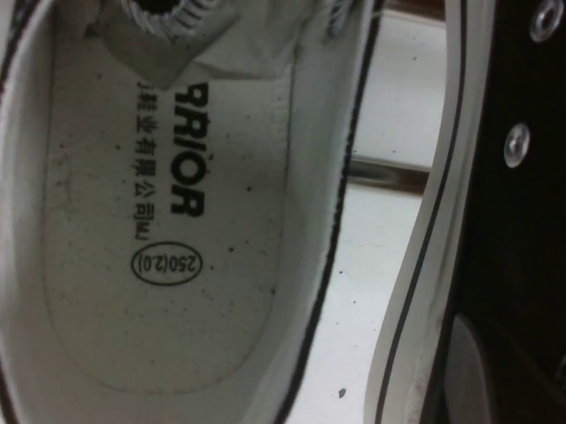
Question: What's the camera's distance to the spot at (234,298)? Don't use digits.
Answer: One hundred thirty-three millimetres.

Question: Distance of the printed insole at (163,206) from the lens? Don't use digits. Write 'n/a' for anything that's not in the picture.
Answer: One hundred thirty-three millimetres.

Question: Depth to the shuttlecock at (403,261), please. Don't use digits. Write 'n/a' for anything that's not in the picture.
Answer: n/a

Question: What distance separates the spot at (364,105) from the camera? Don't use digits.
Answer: Two hundred forty-eight millimetres.

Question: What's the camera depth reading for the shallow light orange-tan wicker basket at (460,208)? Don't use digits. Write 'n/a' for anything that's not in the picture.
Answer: n/a

